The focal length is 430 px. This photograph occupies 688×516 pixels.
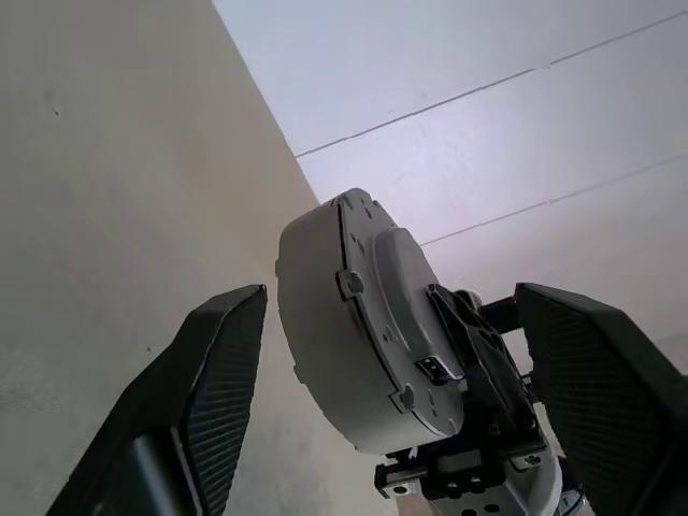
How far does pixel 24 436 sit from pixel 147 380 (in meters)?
0.118

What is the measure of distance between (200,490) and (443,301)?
10.4 cm

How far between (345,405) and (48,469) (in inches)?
4.68

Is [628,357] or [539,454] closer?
[628,357]

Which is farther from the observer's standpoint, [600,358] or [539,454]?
[539,454]

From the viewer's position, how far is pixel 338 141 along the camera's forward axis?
70.1 cm

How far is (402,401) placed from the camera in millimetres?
99

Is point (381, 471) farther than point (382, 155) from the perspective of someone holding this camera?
No

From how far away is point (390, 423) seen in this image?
0.336 feet

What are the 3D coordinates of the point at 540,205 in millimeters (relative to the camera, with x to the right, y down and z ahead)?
(387, -107, 815)

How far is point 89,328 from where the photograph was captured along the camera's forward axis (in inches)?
7.30

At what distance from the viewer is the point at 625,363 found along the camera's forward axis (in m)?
0.065

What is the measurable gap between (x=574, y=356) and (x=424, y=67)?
0.655 m

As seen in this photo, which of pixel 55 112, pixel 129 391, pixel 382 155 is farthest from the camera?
pixel 382 155

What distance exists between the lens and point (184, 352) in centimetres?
6.8

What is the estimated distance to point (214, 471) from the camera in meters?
0.068

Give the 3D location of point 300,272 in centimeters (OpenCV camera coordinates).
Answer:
(-1.1, 0.3, 11.2)

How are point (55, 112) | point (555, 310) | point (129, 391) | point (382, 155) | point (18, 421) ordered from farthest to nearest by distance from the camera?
point (382, 155)
point (55, 112)
point (18, 421)
point (555, 310)
point (129, 391)

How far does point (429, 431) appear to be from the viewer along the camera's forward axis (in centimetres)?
10.7

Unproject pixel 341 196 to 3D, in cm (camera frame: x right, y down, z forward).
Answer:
(0.0, -2.0, 13.1)

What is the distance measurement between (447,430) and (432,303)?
0.141 ft

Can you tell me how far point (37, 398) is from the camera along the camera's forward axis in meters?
0.150

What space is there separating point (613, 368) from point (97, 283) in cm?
20.8
